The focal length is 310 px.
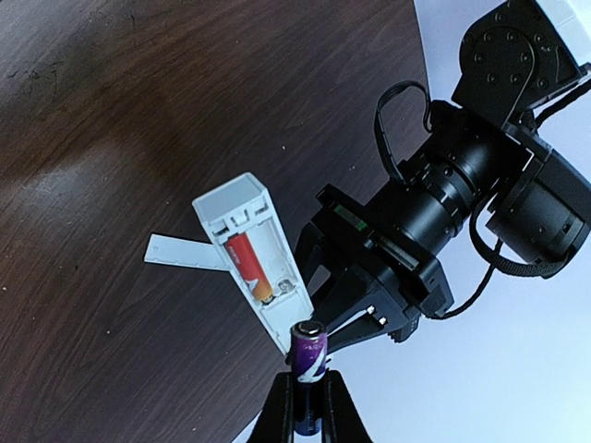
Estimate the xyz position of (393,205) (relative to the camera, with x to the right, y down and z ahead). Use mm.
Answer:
(55, -8, 179)

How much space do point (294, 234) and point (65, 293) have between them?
0.959ft

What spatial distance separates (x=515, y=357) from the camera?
1.564ft

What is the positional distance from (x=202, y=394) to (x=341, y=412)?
0.442 metres

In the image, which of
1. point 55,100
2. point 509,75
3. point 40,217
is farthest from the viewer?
point 40,217

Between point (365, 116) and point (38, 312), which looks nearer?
point (38, 312)

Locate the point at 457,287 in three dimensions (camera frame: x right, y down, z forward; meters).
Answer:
(0.340, 0.147, 0.609)

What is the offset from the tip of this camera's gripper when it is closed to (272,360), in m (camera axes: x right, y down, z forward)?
(-0.050, 0.196, 0.427)

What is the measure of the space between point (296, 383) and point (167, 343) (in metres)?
0.311

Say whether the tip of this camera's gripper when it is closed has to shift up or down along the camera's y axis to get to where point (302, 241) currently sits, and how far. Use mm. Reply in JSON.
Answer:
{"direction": "up", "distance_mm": 41}

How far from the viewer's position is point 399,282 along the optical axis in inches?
6.21

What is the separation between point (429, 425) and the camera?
0.472 metres

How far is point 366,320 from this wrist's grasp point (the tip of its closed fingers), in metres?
0.102

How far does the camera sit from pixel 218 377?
0.426m

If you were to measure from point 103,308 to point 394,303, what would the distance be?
265mm

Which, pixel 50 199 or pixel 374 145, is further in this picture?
pixel 374 145

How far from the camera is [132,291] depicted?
0.277 m

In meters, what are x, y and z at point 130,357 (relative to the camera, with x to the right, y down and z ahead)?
(-0.193, 0.158, 0.298)

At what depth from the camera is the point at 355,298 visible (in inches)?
6.10

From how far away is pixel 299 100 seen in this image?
1.121 ft

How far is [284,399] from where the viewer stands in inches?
2.92

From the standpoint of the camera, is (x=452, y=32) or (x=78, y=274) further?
(x=452, y=32)

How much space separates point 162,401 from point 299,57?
474 mm

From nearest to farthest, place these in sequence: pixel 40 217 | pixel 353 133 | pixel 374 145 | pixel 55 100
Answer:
pixel 55 100 < pixel 40 217 < pixel 353 133 < pixel 374 145

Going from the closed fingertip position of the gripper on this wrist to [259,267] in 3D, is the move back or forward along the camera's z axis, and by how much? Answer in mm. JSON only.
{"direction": "forward", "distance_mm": 47}

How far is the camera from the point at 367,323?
18.5 cm

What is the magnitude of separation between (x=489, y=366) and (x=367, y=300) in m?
0.537
